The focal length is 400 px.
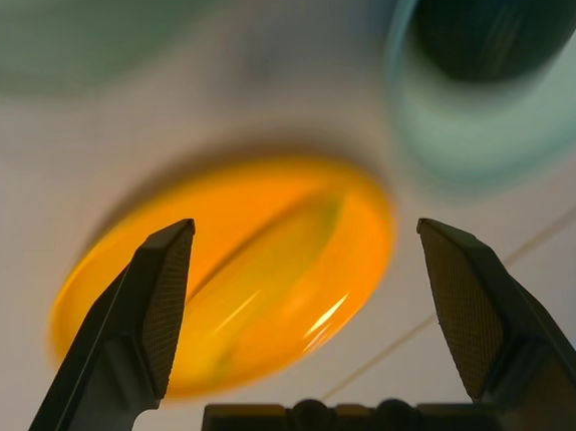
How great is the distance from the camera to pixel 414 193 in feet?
0.825

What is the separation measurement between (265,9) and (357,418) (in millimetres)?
142

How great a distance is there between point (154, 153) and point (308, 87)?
0.076 m

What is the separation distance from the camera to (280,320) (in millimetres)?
265

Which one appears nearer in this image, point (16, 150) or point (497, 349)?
point (497, 349)

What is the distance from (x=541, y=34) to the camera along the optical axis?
0.156 metres

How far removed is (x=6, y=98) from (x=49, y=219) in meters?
0.059

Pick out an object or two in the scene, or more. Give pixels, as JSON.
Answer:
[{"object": "yellow plate", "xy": [181, 226]}]

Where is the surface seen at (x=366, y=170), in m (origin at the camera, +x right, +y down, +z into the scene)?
(0.044, -0.025, 0.224)

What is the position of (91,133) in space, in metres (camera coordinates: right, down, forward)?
(-0.080, -0.033, 0.157)

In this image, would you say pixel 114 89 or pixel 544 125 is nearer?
pixel 114 89

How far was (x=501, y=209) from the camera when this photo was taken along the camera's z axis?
0.300m

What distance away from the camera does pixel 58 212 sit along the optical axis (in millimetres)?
176

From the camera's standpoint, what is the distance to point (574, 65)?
22.2 cm

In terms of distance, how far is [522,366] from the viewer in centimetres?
8.0

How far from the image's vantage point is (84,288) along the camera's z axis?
0.641 ft

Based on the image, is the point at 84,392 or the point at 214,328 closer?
the point at 84,392

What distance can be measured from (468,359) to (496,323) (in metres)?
0.018
